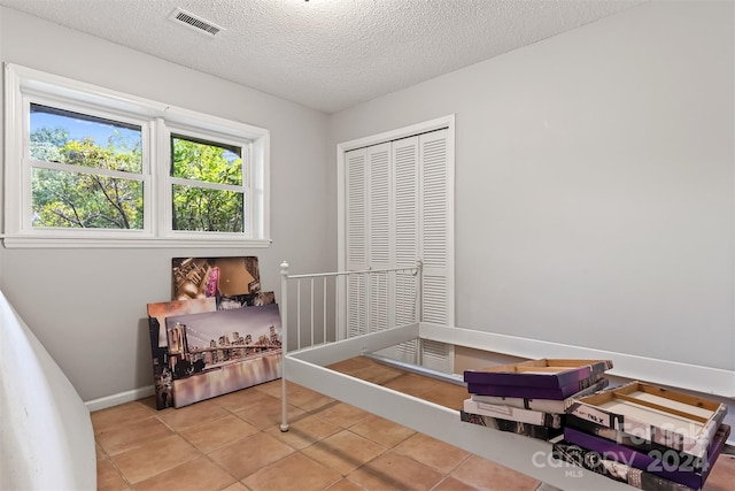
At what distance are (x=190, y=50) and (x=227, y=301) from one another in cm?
187

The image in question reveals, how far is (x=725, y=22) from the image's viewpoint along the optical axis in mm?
1972

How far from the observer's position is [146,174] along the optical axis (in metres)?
2.86

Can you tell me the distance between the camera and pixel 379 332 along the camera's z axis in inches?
106

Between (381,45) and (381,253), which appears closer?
(381,45)

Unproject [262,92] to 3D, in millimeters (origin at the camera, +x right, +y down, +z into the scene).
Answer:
(-954, -1387, 3453)

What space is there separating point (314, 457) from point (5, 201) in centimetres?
229

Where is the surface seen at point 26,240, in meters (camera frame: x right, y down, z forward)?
(-2.04, -0.03, 2.28)

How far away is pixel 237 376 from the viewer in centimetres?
289

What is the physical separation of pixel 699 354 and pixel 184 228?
351 centimetres

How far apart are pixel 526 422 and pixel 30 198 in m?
3.00

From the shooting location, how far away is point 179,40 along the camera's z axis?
2.58m

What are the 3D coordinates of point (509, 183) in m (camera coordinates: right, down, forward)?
(1.03, -0.45, 2.76)

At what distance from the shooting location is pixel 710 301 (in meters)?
2.02

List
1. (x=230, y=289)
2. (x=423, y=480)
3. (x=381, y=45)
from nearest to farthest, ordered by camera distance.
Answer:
(x=423, y=480), (x=381, y=45), (x=230, y=289)

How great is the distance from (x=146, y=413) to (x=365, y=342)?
151 centimetres

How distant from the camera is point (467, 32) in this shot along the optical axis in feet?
8.21

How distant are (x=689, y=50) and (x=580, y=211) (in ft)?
3.28

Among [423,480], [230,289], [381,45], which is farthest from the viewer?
[230,289]

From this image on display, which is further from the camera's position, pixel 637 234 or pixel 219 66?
pixel 219 66

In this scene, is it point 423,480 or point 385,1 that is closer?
point 423,480

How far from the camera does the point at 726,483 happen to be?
5.56ft

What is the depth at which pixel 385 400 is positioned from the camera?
164 centimetres
